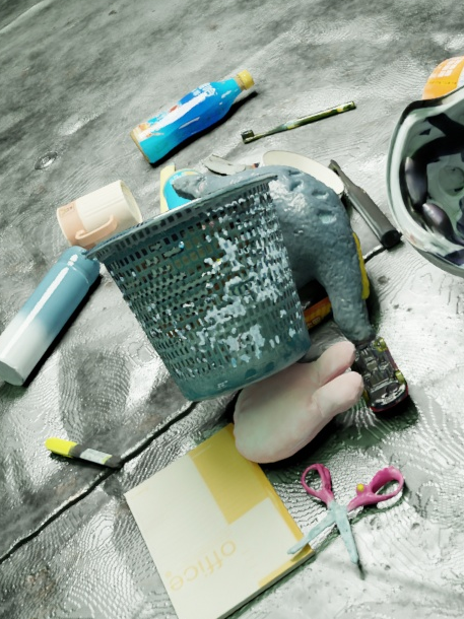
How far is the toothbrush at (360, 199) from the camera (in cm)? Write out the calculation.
Opposite edges: (329, 163), (396, 246)
Actual size across the line of sight ≈ 13.9 cm
Apparent size = √((396 - 329)² + (246 - 163)²) = 107 px
Focal length ≈ 930 px
Depth = focal length · actual size / apparent size = 930 · 13.9 / 107 = 120.8 cm
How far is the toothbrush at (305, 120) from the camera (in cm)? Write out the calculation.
Opposite edges: (241, 138), (355, 103)
Actual size across the line of sight ≈ 18.2 cm
Apparent size = √((355 - 241)² + (138 - 103)²) = 119 px
Depth = focal length · actual size / apparent size = 930 · 18.2 / 119 = 142.2 cm
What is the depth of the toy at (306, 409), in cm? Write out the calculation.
Opposite edges: (234, 440), (361, 376)
Actual size across the line of sight ≈ 15.1 cm
Apparent size = √((361 - 234)² + (440 - 376)²) = 142 px
Depth = focal length · actual size / apparent size = 930 · 15.1 / 142 = 98.9 cm
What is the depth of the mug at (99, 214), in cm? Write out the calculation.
Opposite edges: (63, 233), (135, 198)
Actual size across the line of sight ≈ 12.0 cm
Apparent size = √((135 - 63)² + (233 - 198)²) = 80 px
Depth = focal length · actual size / apparent size = 930 · 12.0 / 80 = 139.5 cm
